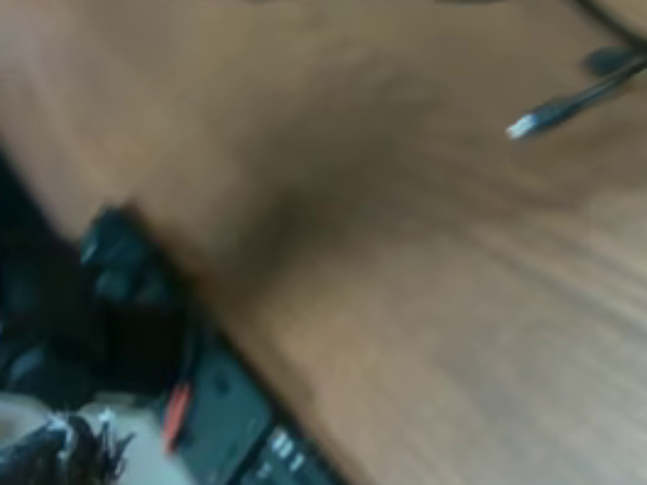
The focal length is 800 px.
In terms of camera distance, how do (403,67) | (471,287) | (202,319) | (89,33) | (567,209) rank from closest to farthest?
1. (567,209)
2. (471,287)
3. (403,67)
4. (202,319)
5. (89,33)

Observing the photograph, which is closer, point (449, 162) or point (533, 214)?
point (533, 214)

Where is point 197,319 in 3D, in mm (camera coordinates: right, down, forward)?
(-79, 49, 554)

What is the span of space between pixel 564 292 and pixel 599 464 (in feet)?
0.288

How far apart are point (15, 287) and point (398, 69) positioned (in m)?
0.257

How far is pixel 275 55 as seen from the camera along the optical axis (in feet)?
1.961

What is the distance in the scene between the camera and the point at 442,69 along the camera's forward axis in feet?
1.633

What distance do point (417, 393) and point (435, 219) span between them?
0.102 meters

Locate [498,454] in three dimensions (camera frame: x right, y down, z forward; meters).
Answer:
(0.093, 0.111, 0.420)

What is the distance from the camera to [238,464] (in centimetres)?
49.9

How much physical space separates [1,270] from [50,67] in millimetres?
402

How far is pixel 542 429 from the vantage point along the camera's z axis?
407mm

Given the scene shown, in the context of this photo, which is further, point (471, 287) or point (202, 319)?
point (202, 319)

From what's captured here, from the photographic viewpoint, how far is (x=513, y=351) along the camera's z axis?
0.426 metres

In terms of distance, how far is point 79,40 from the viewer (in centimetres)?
76.9

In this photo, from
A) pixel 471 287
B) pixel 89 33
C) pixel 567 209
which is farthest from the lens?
pixel 89 33

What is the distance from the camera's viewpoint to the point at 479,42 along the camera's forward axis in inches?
19.04

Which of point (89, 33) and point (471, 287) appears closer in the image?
point (471, 287)

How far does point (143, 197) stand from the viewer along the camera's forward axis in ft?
2.148

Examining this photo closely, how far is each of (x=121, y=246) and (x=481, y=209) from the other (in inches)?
11.40

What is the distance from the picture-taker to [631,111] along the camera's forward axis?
41.0 centimetres

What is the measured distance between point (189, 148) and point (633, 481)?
1.336 ft

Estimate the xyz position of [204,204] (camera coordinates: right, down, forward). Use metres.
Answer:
(-0.084, -0.029, 0.607)
